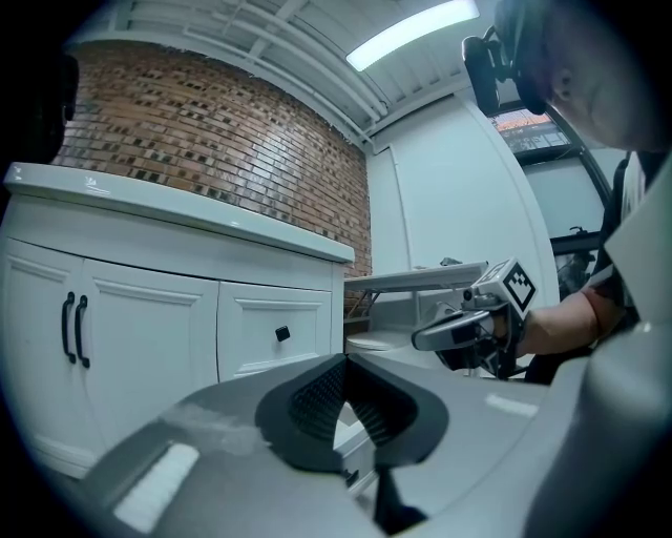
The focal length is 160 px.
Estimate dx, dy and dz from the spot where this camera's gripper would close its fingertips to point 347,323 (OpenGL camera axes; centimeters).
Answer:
(5.3, -30.0, -92.0)

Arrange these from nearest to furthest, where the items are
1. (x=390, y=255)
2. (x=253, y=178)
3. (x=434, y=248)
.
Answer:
(x=253, y=178)
(x=434, y=248)
(x=390, y=255)

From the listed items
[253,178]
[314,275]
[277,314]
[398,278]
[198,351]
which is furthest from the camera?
[253,178]

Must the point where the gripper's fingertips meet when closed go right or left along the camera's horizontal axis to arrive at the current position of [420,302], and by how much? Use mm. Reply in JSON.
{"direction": "right", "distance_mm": 585}

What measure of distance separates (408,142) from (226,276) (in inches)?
75.55

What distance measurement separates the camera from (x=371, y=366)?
0.285 feet

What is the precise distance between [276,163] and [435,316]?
1.23 metres

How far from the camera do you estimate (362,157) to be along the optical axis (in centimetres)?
162.4

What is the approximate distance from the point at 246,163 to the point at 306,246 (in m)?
0.80

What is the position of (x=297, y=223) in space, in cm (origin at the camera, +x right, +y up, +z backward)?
(-24.9, 29.3, -94.4)

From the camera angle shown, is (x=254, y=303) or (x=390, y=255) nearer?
(x=254, y=303)

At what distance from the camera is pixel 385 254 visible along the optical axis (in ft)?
4.39

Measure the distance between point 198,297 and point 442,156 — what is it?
1782 mm

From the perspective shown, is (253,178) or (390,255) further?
(390,255)

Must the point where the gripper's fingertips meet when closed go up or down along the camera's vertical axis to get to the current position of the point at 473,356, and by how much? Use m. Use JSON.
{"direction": "down", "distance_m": 0.076}

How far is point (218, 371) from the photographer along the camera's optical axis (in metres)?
0.24

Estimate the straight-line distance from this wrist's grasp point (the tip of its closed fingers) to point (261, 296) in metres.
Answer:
0.28

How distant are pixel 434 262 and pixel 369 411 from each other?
1208 mm

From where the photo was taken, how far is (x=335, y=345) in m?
0.45

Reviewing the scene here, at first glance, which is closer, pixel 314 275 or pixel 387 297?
pixel 314 275

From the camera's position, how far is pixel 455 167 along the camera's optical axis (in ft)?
3.24

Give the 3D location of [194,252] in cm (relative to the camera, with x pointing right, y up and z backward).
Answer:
(-27.3, 3.4, -24.1)

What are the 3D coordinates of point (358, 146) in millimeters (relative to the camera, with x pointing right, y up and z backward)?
(247, 1485, -1609)

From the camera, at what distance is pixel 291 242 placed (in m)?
0.35

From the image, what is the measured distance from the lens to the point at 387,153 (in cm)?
144.7

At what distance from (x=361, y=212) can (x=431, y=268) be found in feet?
3.36

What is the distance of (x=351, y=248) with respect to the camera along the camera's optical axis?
1.648ft
